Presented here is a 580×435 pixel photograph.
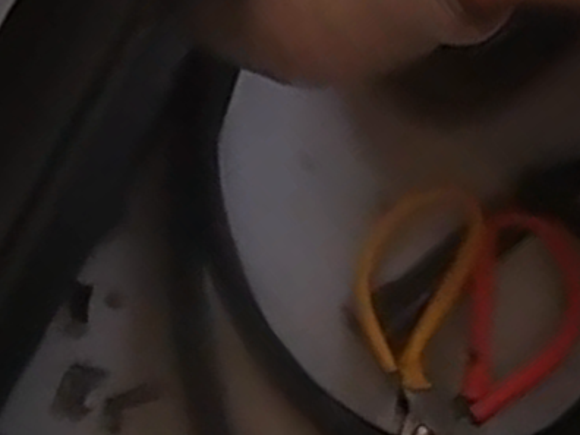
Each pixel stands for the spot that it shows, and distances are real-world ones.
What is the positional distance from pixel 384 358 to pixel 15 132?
0.204 meters

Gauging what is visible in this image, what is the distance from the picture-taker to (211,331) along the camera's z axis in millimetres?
527

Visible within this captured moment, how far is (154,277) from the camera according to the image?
53.0cm

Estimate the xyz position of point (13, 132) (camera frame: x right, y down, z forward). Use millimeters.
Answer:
(-93, -28, 371)

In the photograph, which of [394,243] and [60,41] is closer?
[60,41]

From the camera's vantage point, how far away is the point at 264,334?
1.729 feet

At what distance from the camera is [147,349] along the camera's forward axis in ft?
1.711

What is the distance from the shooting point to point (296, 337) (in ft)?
1.728

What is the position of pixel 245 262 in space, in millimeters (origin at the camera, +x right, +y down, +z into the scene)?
(-22, 22, 536)

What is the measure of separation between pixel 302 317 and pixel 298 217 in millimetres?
49

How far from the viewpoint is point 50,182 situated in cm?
37.6

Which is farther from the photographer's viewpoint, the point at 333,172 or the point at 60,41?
the point at 333,172

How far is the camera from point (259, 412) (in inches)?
20.38

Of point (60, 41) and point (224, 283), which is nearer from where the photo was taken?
point (60, 41)

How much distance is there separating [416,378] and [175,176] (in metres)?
0.151

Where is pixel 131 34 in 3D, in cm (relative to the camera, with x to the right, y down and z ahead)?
(-5.4, -6.3, 38.0)

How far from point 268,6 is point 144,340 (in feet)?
0.726

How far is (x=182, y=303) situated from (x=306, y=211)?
0.075m

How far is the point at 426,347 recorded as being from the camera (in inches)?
19.64

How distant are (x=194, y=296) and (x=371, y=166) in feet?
0.354

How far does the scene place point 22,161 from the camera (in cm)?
37.1
